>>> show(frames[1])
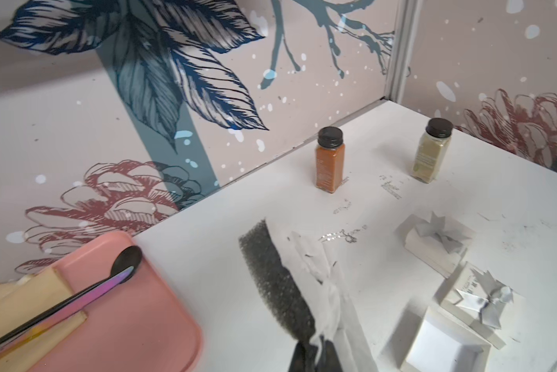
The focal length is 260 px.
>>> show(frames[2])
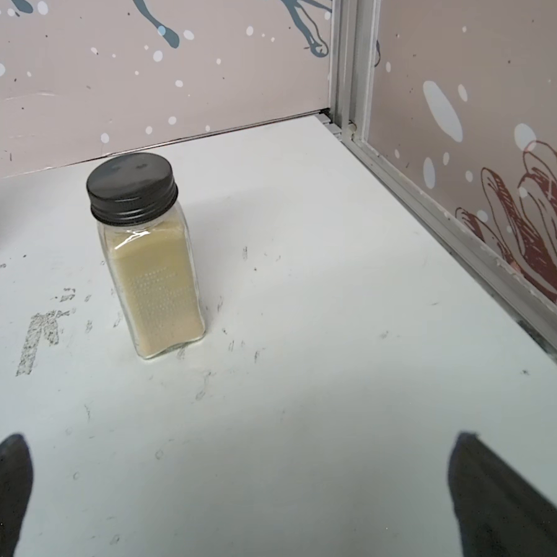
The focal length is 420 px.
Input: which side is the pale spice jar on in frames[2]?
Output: left
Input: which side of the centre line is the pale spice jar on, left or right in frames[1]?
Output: right
